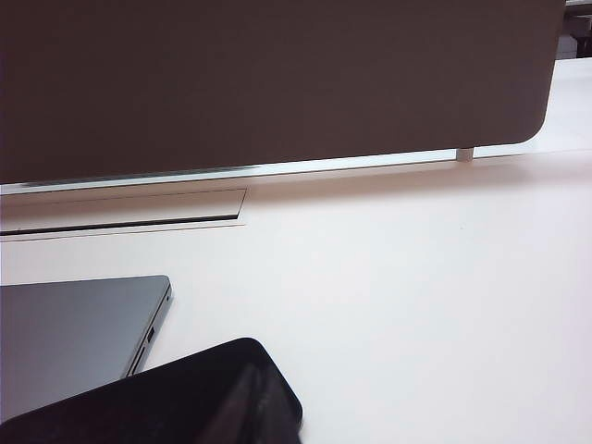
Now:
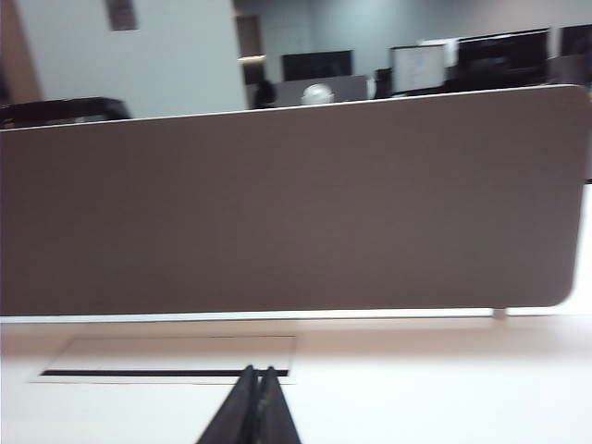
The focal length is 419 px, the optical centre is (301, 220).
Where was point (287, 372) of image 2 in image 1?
[236, 216]
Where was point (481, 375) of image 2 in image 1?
[444, 203]
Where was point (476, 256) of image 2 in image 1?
[442, 84]
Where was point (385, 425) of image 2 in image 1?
[341, 247]
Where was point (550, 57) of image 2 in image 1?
out of view
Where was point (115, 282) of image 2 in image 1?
[34, 139]
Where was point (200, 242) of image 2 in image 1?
[127, 82]
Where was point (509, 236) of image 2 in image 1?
[478, 56]
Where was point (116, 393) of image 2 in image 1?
[41, 246]
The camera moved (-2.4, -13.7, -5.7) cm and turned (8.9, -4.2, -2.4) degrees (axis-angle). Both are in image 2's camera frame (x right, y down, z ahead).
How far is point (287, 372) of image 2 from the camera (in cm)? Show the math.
Match in image 1: (236, 216)
Lens distortion: small
With the camera's turn undone = (236, 216) rotated by (-8.9, 4.2, 2.4) degrees = (266, 279)
Shift in y = 279 - 372 = -93 px
Pixels from centre = 279 - 220 = 59 px
Depth = (focal length · move down - pixels from centre · move ahead) / shift = (419 · (-13.7) - 59 · (-5.7)) / (-93) = (-5740.3 - (-336.3)) / (-93) = -5404 / (-93) = 58.1 cm
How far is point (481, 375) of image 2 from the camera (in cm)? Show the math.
Match in image 1: (444, 203)
Lens distortion: small
With the camera's turn undone = (444, 203) rotated by (-8.9, 4.2, 2.4) degrees = (480, 276)
Shift in y = 276 - 375 = -99 px
Pixels from centre = 276 - 220 = 56 px
Depth = (focal length · move down - pixels from centre · move ahead) / shift = (419 · (-13.7) - 56 · (-5.7)) / (-99) = (-5740.3 - (-319.2)) / (-99) = -5421.1 / (-99) = 54.8 cm
